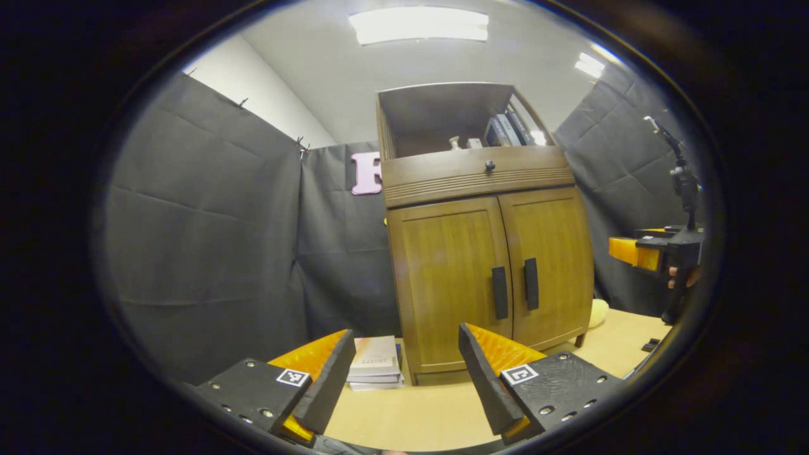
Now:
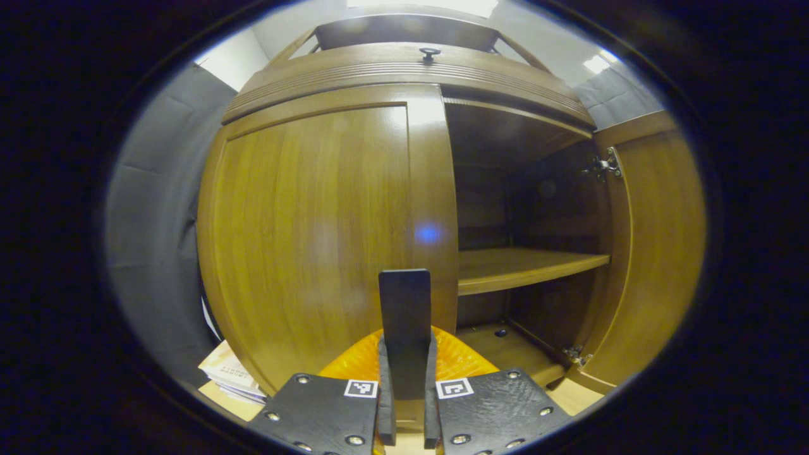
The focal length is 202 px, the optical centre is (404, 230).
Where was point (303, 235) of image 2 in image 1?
[438, 274]
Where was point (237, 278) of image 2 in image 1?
[398, 295]
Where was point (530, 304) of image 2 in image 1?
hidden
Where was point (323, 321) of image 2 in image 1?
[445, 309]
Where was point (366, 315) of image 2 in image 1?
[464, 304]
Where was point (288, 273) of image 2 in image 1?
[431, 290]
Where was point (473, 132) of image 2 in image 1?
hidden
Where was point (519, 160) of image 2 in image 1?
hidden
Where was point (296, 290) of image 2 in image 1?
[434, 296]
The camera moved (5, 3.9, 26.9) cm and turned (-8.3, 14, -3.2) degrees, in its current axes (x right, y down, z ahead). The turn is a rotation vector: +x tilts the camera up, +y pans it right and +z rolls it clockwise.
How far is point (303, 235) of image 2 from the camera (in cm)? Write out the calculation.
In image 1: (438, 274)
Lens distortion: too large to triangulate
Estimated depth ≈ 15.5 cm
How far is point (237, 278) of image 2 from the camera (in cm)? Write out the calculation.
In image 1: (398, 295)
Lens distortion: too large to triangulate
Estimated depth ≈ 15.0 cm
